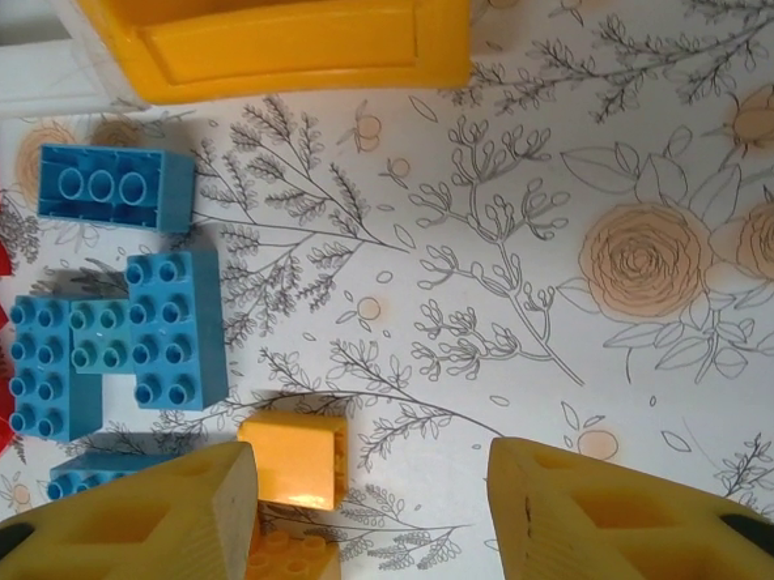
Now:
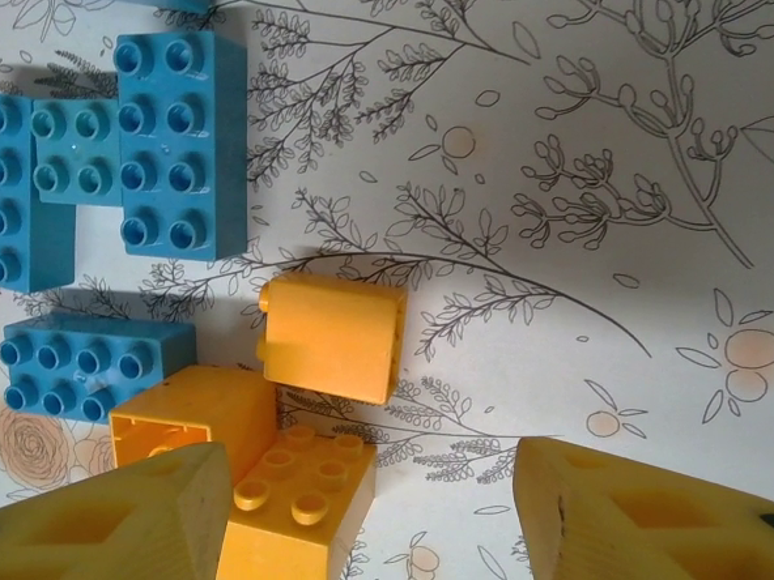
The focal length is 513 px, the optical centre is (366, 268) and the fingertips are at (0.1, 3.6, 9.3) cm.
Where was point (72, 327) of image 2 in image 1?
[101, 465]
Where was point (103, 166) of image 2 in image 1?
[120, 346]
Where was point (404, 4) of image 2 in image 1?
[320, 216]
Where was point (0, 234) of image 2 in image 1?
[48, 400]
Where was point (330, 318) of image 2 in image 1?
[287, 445]
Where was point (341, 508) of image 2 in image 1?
out of view
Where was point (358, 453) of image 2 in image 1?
[322, 551]
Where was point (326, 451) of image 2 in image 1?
[295, 551]
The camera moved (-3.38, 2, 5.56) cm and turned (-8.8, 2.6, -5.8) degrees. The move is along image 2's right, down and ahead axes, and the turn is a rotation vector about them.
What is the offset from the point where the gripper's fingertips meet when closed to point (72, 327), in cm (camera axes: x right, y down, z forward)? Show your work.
In image 1: (101, 465)
Lens distortion: small, but the parallax is too slight for a reliable depth
Depth by eye ≈ 17.1 cm
Right of the camera = (x - centre x) · depth / focal length = (72 - 366) · 17.1 / 513 = -9.8 cm
Down from the camera = (y - centre y) · depth / focal length = (327 - 268) · 17.1 / 513 = 2.0 cm
Offset = (right, down, depth) - fingertips = (-9.8, 2.0, 17.1) - (0.1, 3.6, 9.3) = (-9.9, -1.6, 7.8) cm
Between the fingers? no
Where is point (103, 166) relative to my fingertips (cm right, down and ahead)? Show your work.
In image 1: (120, 346)
Lens distortion: small
Without the rotation = (120, 346) rotated by (8.8, -2.6, 5.8) degrees = (90, 241)
Disparity in y = 241 - 166 = 75 px
Pixels from centre = 241 - 268 = -27 px
Depth = (focal length · move down - pixels from centre · move ahead) / disparity = (513 · 2 - (-27) · 5.56) / 75 = (1026 - (-150.12)) / 75 = 1176.12 / 75 = 15.7 cm
Right of the camera = (x - centre x) · depth / focal length = (103 - 366) · 15.7 / 513 = -8.0 cm
Down from the camera = (y - centre y) · depth / focal length = (166 - 268) · 15.7 / 513 = -3.1 cm
Offset = (right, down, depth) - fingertips = (-8.0, -3.1, 15.7) - (0.1, 3.6, 9.3) = (-8.1, -6.7, 6.4) cm
Between the fingers? no
